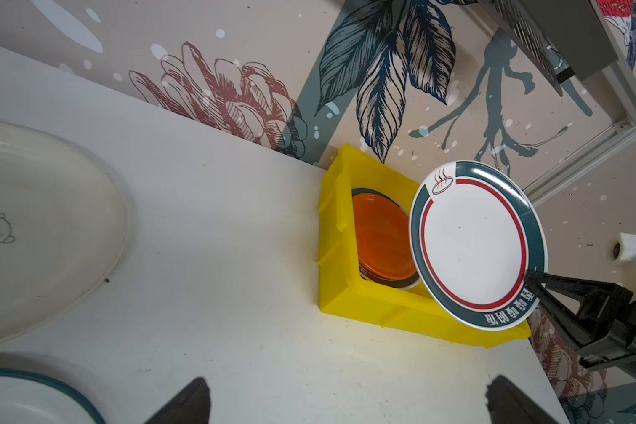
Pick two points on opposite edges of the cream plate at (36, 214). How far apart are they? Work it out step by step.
True span: about 17.0 cm
Edge pixels: (36, 132), (36, 325)
Span in the image = 325 - 132 = 193 px
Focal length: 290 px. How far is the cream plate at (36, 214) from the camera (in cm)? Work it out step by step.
Distance from the camera = focal length * true span / span in the image = 290 * 17.0 / 193 = 25.5 cm
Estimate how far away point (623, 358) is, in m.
0.253
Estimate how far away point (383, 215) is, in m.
0.486
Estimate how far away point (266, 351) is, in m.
0.309
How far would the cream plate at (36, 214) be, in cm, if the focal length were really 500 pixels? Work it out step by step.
Distance from the camera = focal length * true span / span in the image = 500 * 17.0 / 193 = 44.0 cm
